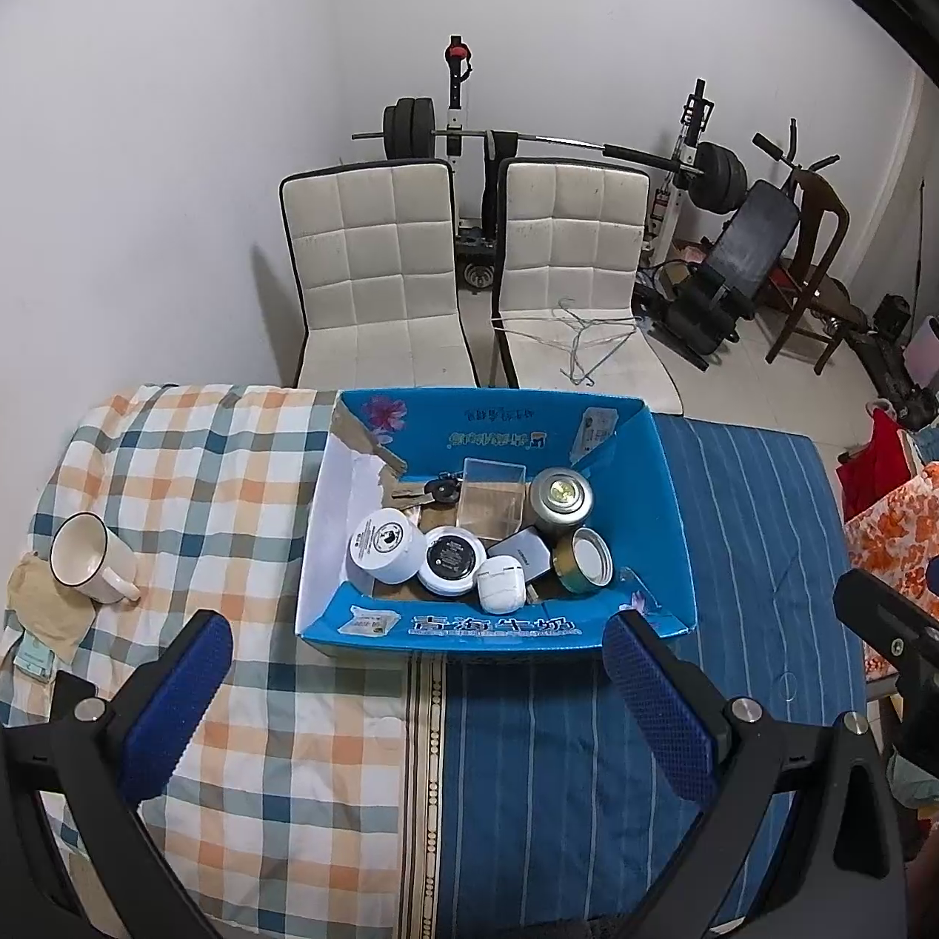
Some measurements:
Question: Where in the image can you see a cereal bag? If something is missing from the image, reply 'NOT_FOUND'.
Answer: NOT_FOUND

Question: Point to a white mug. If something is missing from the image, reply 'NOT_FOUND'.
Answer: (84, 562)

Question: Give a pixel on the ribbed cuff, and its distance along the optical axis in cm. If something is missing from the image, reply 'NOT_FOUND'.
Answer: NOT_FOUND

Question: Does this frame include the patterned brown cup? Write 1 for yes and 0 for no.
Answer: 0

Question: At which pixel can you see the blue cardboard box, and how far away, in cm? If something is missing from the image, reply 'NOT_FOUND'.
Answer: (672, 525), 36.2 cm

